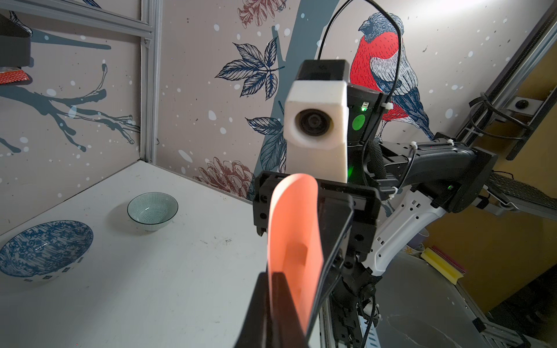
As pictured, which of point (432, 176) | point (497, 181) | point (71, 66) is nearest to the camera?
point (432, 176)

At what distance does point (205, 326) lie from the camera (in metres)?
0.386

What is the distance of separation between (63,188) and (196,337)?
0.519 metres

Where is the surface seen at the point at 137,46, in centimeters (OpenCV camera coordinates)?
(-43.7, -36.6, 61.7)

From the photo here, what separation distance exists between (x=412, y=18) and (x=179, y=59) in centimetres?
69.4

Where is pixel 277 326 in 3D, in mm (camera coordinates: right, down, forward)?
(1, 45, 60)

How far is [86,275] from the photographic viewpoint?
392 millimetres

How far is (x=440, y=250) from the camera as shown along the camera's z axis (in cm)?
79.7

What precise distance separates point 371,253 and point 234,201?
0.470 metres

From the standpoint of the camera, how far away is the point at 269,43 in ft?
1.923

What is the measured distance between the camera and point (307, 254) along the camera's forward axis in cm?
9.5

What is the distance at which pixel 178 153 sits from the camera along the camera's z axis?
0.787 m

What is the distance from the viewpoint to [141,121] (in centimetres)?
72.2

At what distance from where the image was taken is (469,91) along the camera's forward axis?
57.3cm

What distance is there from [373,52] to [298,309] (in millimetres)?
673

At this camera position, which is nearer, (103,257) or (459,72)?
(103,257)

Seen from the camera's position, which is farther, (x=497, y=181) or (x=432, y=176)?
(x=497, y=181)

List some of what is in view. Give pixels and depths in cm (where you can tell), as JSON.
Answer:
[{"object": "blue patterned bowl", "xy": [45, 247], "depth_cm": 38.9}, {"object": "small green bowl", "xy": [151, 210], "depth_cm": 54.1}, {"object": "paper", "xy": [293, 216]}]
